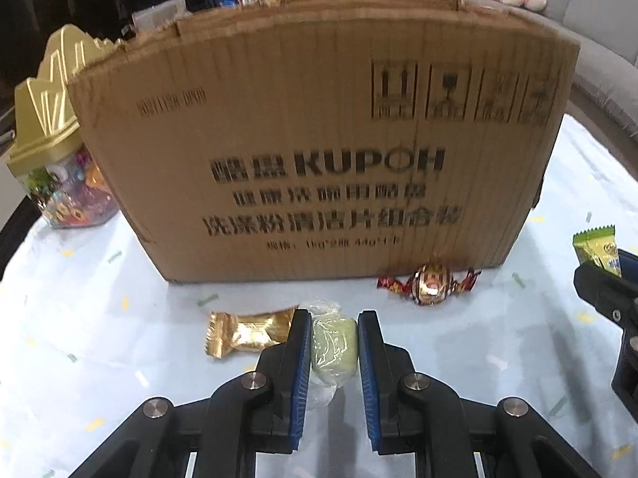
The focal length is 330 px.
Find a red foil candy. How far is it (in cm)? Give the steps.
Location: (430, 284)
Endpoints: (425, 265), (435, 304)
Size in pixels = √((435 − 425)² + (304 − 265)²) = 40 px
Physical size ≈ 2.4 cm
Depth = focal length × physical size ÷ size in pixels = 330 × 2.4 ÷ 40 = 19.8 cm
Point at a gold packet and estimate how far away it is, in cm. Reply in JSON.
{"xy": [230, 332], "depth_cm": 17.3}
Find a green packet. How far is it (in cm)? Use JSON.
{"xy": [595, 246], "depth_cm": 12.1}
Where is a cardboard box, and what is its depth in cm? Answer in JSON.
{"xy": [351, 134], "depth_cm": 12.6}
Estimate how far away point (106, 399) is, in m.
0.147
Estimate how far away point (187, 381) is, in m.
0.160
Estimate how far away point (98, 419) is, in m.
0.137
